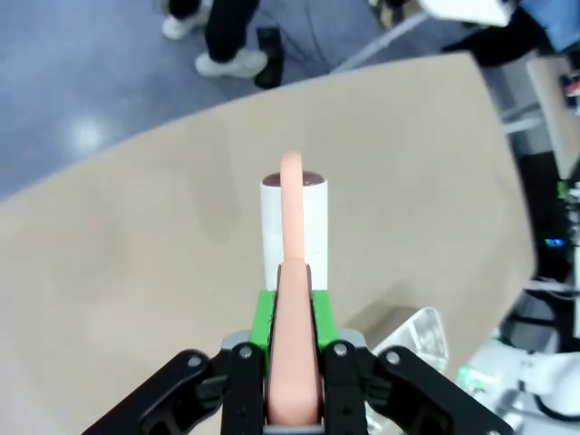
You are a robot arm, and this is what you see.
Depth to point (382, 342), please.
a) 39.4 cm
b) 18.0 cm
a
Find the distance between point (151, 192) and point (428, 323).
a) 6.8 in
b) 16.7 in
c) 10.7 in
b
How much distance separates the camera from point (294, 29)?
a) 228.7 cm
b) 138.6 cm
b
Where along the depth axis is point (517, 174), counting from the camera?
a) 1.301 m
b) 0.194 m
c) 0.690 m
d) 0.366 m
c
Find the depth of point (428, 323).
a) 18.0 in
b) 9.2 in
a
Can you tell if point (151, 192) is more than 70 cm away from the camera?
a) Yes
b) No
b
